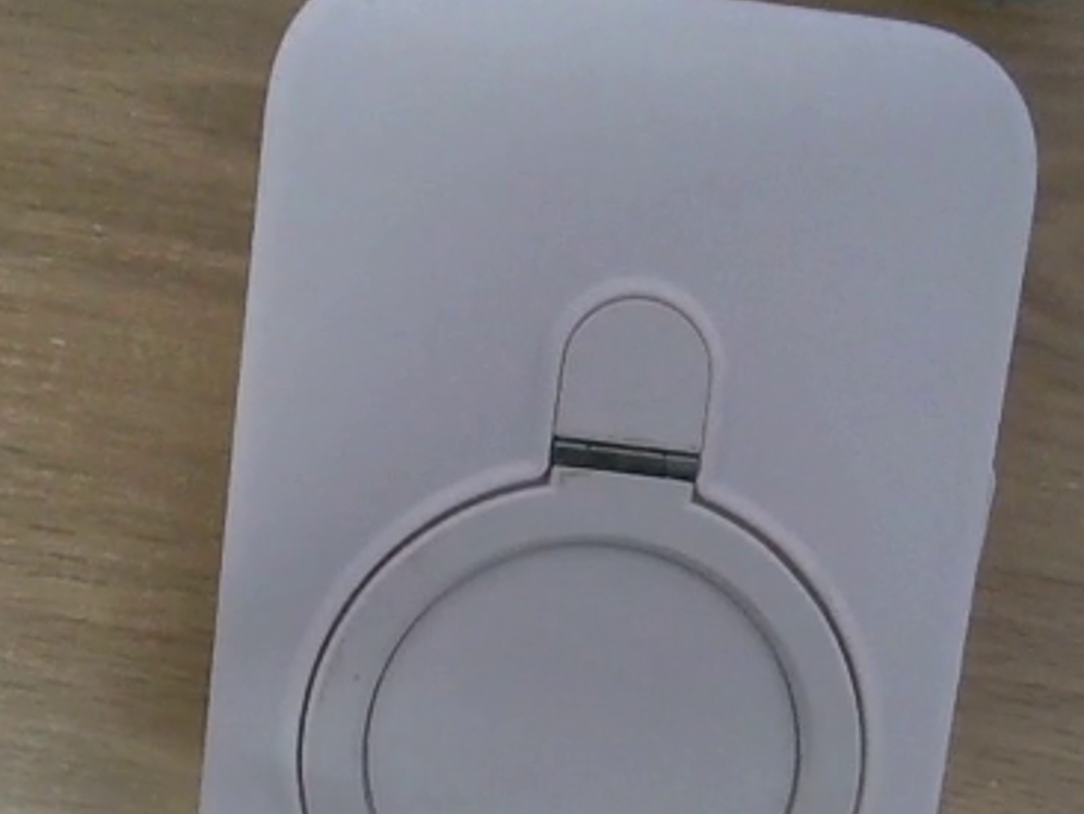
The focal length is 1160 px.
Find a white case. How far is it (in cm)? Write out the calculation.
Location: (632, 279)
Edges: (220, 603), (957, 677)
Span in the image = √((957 − 220)² + (677 − 603)²) = 741 px
Real span ≈ 7.4 cm
Depth = focal length × real span ÷ span in the image = 1160 × 7.4 ÷ 741 = 11.6 cm
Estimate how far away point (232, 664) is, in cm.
11.4
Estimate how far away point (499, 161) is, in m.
0.109
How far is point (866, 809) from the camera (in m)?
0.116
